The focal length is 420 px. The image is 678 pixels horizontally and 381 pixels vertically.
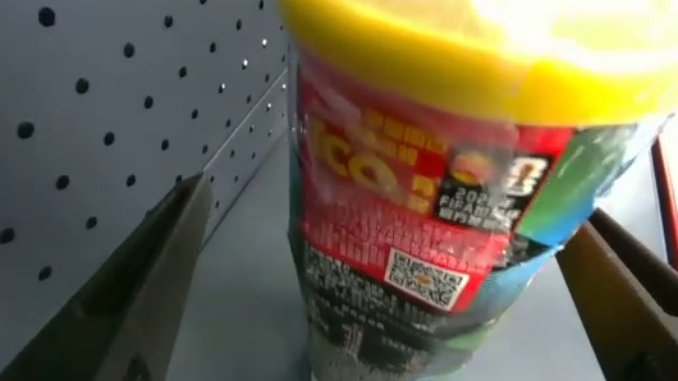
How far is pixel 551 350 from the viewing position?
0.217 metres

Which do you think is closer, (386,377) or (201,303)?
(386,377)

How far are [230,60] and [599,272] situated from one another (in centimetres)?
20.7

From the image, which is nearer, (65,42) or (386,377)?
(386,377)

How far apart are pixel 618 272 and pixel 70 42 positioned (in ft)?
0.556

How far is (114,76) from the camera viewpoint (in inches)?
6.33

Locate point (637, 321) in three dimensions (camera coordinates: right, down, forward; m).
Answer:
(0.058, 0.026, 0.079)

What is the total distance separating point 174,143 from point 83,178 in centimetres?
5.5

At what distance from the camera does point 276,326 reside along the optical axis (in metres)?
0.225

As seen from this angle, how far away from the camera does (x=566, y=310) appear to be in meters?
0.232

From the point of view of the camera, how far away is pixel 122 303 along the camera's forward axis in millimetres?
81

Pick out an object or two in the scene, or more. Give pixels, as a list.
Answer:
- can (449, 189)

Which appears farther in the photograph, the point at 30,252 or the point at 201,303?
the point at 201,303

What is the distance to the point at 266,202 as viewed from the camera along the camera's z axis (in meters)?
0.286

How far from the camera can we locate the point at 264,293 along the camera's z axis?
238 millimetres

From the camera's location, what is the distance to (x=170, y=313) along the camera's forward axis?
94 mm

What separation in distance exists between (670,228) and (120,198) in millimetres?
329

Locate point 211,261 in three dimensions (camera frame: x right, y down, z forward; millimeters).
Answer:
(-77, 43, 251)
